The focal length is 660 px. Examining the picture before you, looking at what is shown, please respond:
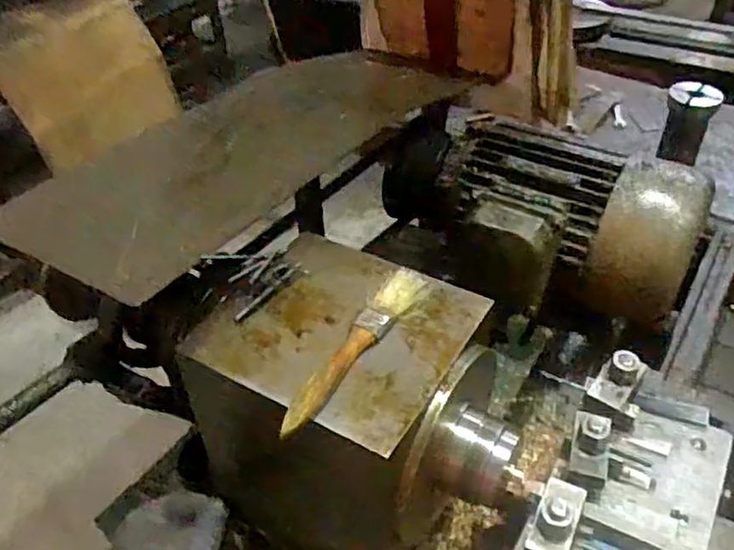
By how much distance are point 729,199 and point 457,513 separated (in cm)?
58.7

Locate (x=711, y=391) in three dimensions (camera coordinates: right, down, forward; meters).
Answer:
(0.380, 0.129, 0.717)

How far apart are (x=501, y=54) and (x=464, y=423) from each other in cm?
55.3

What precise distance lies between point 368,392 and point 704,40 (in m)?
1.107

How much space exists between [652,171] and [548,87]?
0.208 meters

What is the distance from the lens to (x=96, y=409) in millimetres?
1519

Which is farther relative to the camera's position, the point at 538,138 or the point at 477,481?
the point at 538,138

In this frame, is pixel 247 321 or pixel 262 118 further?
pixel 262 118

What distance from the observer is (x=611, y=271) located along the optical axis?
2.129ft

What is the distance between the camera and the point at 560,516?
39.4cm

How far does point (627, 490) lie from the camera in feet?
1.543

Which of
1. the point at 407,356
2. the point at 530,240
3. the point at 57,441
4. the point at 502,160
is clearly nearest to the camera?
the point at 407,356

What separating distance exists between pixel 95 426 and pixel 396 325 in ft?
4.197

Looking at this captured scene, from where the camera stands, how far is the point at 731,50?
1.151m

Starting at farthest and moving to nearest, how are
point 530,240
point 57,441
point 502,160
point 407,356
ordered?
point 57,441, point 502,160, point 530,240, point 407,356

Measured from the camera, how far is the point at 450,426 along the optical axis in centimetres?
44.7

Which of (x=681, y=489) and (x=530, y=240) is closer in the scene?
(x=681, y=489)

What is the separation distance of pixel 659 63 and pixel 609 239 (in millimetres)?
694

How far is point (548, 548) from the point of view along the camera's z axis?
401 mm

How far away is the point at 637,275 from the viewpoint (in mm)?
632

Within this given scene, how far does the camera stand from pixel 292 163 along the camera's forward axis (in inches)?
27.34

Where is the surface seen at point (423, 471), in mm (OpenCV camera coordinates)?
(38, 133, 444)

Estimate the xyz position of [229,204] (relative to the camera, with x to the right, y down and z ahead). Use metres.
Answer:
(-0.136, -0.070, 0.654)
